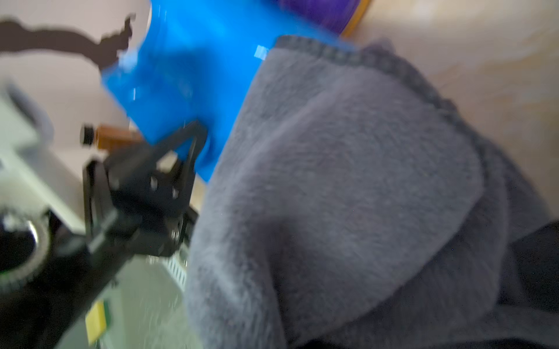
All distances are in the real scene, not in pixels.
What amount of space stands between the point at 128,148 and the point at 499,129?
288mm

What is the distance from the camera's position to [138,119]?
0.504ft

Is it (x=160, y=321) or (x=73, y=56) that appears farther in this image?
(x=73, y=56)

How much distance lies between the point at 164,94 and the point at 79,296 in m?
0.169

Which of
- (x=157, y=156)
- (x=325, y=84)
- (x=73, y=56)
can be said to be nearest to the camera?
(x=325, y=84)

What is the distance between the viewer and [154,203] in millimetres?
163

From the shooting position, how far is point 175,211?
7.07 inches

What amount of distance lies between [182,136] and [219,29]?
8.4 cm

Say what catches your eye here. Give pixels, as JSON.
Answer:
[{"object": "cloth", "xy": [348, 196]}]

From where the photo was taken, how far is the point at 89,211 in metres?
0.142

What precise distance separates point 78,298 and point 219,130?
0.567 ft

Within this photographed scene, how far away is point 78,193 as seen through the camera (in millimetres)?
147

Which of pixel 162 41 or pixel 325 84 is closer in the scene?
pixel 325 84

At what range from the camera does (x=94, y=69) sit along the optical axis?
19.82 inches

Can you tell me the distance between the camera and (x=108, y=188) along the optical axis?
145 millimetres

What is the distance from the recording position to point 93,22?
478 mm

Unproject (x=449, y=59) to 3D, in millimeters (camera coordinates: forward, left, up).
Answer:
(156, -141, 81)

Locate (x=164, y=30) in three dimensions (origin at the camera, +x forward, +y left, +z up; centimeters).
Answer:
(16.9, 9.3, 11.1)
